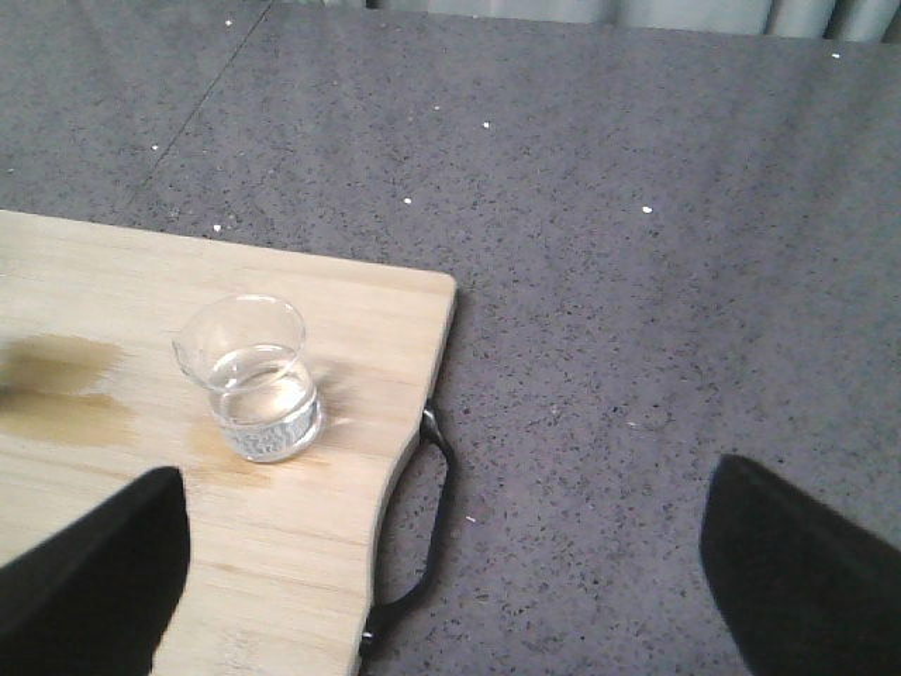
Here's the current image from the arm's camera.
> Would the brownish wet stain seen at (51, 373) get closer to the centre if the camera's view shifted left?
yes
> Holding the gripper still, which way must the brownish wet stain be shifted, right or left as the camera sees it, to end up at the gripper?
right
